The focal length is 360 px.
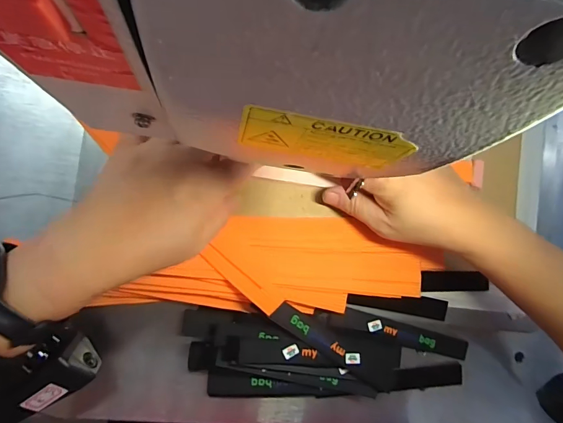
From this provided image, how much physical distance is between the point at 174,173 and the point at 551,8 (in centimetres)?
21.6

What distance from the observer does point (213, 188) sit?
0.26 metres

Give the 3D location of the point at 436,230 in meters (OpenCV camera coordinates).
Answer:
(0.115, 0.014, 0.268)

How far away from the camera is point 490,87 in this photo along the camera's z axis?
8.9 cm

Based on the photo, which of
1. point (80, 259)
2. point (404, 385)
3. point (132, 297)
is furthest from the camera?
point (404, 385)

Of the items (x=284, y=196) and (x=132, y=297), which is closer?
(x=132, y=297)

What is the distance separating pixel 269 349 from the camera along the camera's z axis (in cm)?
29.1

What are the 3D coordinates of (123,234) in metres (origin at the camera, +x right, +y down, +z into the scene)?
(-0.097, 0.014, 0.222)

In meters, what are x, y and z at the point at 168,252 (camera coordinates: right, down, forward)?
(-0.074, 0.027, 0.239)

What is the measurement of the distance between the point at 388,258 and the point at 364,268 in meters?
0.02

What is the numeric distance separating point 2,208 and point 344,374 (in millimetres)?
302

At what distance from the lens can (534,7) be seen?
0.222ft

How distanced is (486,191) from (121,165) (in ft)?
1.05

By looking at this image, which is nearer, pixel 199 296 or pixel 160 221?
pixel 160 221

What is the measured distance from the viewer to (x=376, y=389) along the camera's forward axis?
302 millimetres

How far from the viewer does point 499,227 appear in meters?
0.27

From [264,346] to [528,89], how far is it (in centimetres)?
25.6

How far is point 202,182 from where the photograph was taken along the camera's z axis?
0.25 m

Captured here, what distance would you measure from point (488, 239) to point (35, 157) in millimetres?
353

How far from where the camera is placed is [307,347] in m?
0.29

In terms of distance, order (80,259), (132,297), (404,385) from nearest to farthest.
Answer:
(80,259) < (132,297) < (404,385)

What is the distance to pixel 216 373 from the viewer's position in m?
0.29

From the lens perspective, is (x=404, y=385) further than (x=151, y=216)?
Yes
